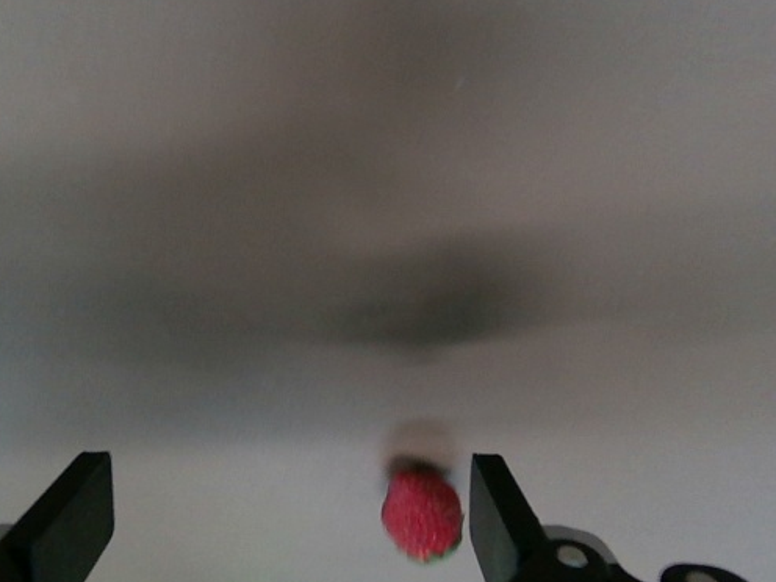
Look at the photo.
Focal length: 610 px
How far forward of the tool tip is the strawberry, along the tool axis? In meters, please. About 0.054 m.
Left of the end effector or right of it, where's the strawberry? Right.
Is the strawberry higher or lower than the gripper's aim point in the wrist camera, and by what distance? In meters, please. Down 0.044 m.
